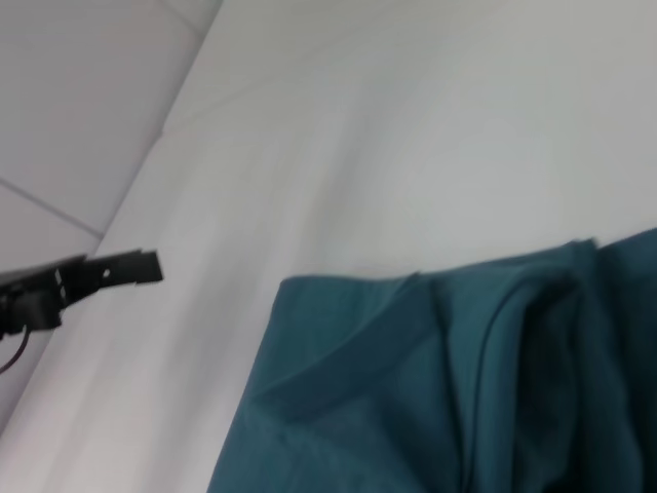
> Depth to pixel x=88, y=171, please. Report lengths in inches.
approximately 37.4 inches
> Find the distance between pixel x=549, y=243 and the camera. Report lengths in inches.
approximately 12.1 inches
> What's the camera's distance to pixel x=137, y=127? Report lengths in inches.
approximately 39.3 inches
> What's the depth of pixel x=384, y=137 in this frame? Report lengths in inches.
approximately 18.8 inches
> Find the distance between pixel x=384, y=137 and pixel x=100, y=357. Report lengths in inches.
approximately 17.2 inches
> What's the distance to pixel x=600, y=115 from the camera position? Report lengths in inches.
approximately 12.8 inches
